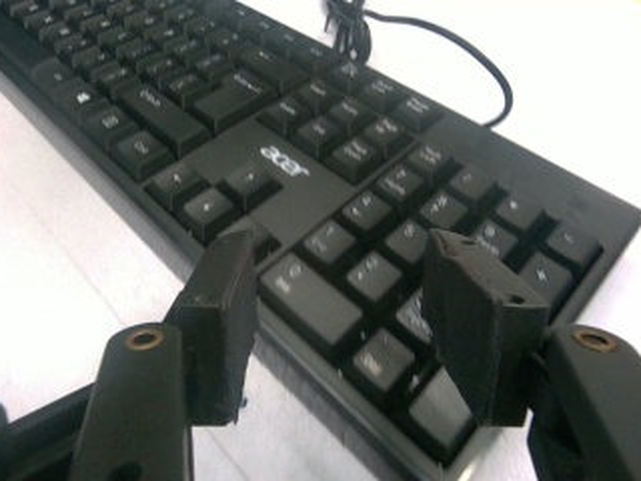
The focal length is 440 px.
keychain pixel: keychain not visible
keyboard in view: yes
